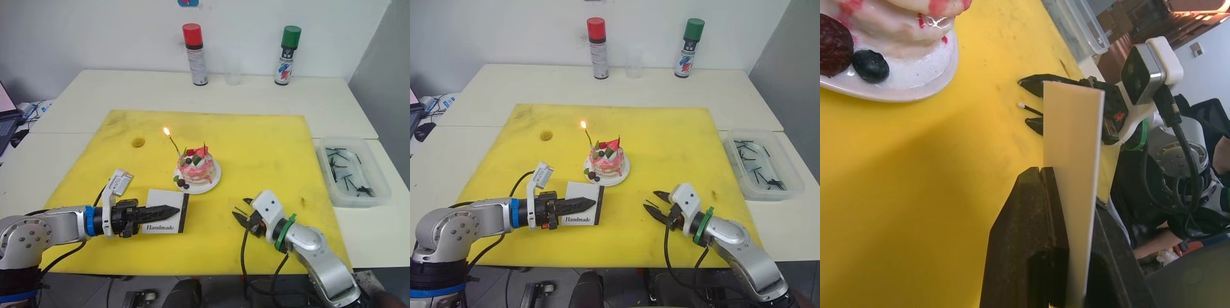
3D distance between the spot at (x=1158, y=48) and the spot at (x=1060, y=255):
215 mm
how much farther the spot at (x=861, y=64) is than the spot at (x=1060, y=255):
43 mm
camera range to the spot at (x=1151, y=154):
287 mm
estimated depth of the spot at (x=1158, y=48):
208 mm
